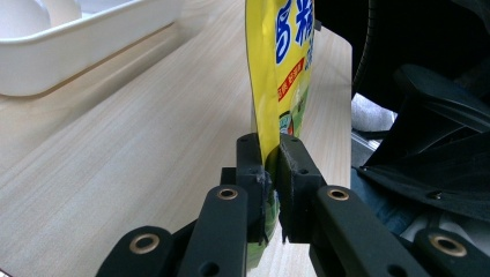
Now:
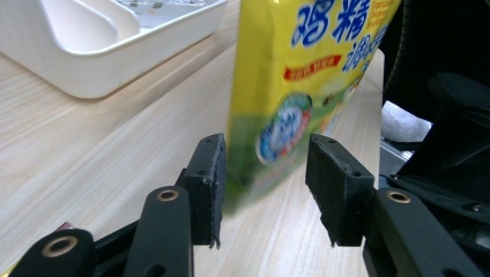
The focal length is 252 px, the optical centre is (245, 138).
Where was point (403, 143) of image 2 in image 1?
[370, 133]
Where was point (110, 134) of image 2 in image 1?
[50, 138]
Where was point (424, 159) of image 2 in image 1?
[390, 149]
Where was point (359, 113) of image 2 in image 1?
[330, 106]
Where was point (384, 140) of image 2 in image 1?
[352, 130]
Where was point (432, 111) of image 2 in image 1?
[397, 101]
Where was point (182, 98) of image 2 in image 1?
[139, 94]
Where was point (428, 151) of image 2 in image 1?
[393, 141]
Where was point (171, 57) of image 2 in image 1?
[126, 47]
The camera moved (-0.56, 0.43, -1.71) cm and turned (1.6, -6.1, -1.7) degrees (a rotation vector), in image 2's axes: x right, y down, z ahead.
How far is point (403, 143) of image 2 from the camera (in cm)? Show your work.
In image 1: (370, 133)
Lens distortion: small
Without the rotation = (370, 133) rotated by (-1.6, 6.1, 1.7) degrees = (405, 144)
Parallax in x = 405 − 403 = 2 px, too small to triangulate
Estimated depth ≈ 139.4 cm
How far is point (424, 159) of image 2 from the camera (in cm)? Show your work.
In image 1: (390, 149)
Lens distortion: small
Without the rotation = (390, 149) rotated by (-1.6, 6.1, 1.7) degrees = (428, 162)
Parallax in x = 428 − 424 = 4 px, too small to triangulate
Estimated depth ≈ 47.9 cm
